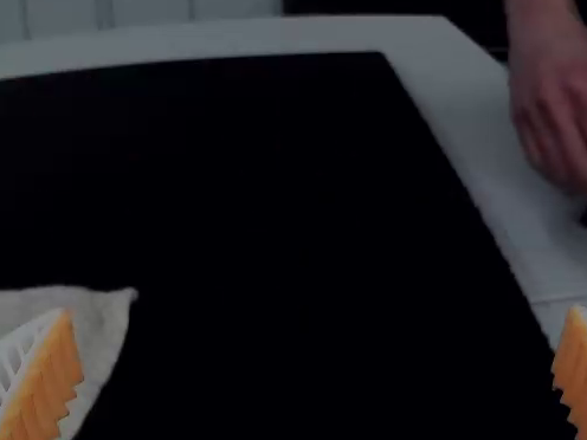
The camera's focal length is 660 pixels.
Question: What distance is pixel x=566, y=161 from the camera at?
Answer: About 42.6 cm.

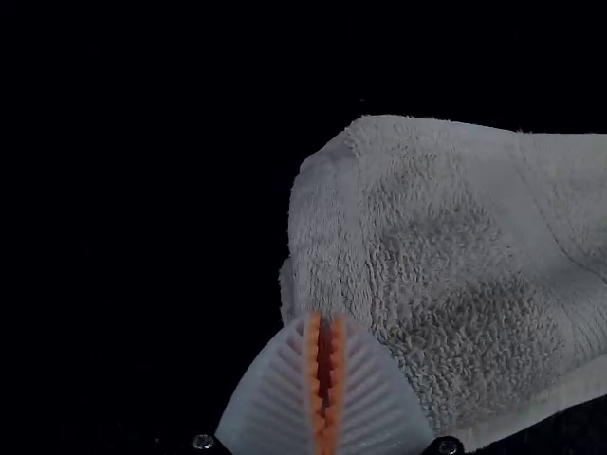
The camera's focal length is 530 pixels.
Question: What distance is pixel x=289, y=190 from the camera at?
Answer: About 20.4 cm.

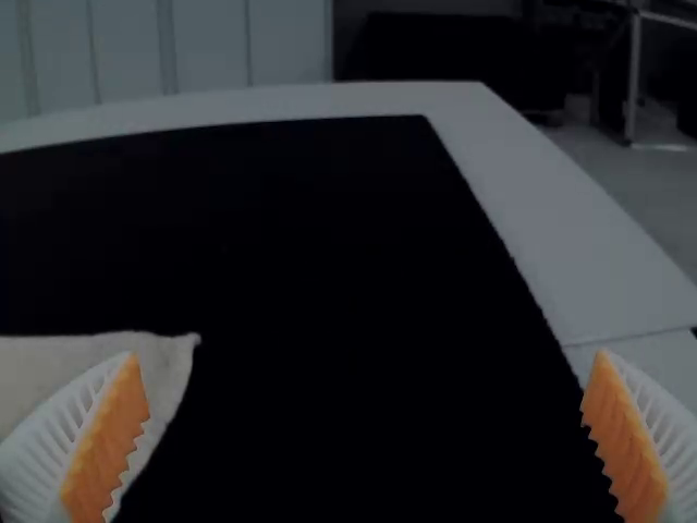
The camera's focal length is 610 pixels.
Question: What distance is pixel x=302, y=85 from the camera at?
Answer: About 112.5 cm.

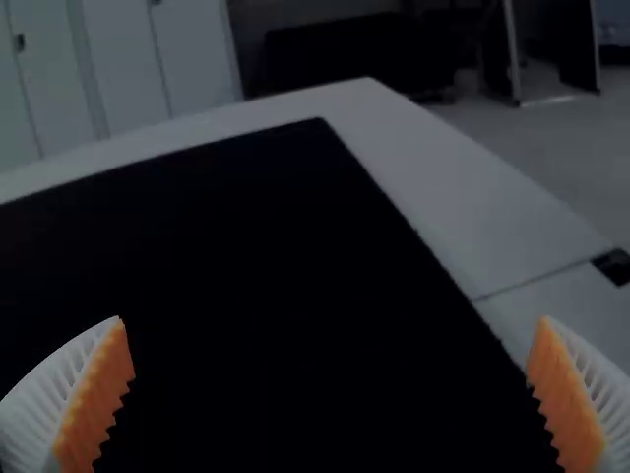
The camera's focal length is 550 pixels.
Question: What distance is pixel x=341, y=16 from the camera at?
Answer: About 399.6 cm.

